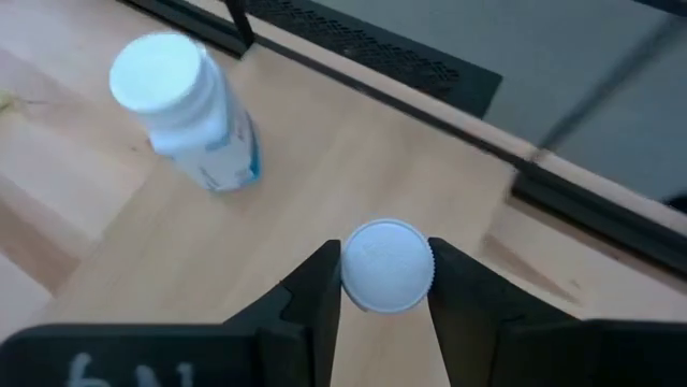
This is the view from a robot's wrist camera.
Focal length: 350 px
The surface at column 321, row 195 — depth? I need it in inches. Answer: ~8.3 in
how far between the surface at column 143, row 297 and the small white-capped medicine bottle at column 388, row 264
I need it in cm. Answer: ~16.8 cm
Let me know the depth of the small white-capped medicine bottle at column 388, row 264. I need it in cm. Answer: ~9.6 cm
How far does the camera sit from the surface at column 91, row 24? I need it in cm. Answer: ~32.9 cm
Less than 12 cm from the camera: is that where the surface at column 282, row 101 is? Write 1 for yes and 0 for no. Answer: 0
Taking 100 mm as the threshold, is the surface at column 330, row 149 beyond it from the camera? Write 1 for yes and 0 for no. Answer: 1
